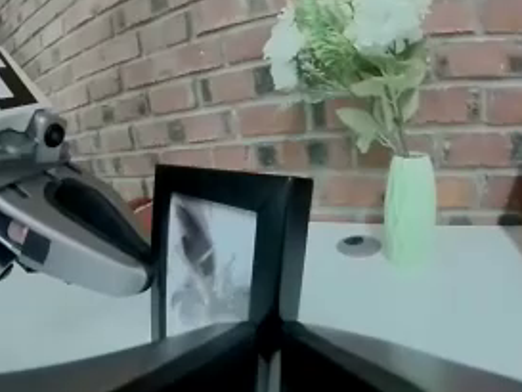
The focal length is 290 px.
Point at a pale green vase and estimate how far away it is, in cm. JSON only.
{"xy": [412, 176], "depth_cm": 27.2}
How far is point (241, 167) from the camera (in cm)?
48.3
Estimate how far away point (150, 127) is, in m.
0.531
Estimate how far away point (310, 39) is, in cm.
24.3
